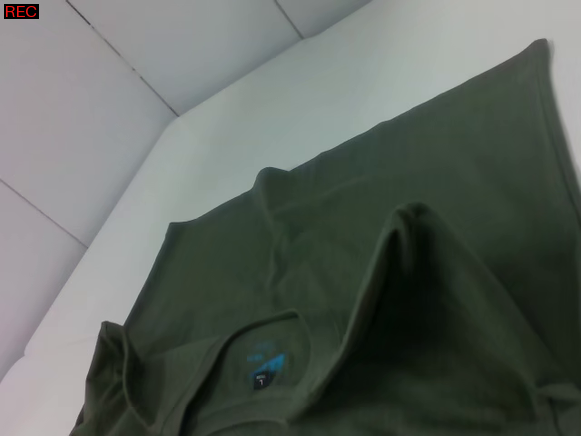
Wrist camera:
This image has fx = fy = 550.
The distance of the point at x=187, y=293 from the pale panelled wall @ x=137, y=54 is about 697 mm.
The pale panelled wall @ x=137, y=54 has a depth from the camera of 1143 mm.
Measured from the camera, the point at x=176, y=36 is 1084 mm away.
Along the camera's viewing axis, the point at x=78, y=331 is 773 mm out.
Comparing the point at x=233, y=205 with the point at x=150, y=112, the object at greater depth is the point at x=150, y=112.
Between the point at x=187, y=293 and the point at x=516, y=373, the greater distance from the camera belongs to the point at x=187, y=293.
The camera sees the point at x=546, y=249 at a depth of 351 mm.
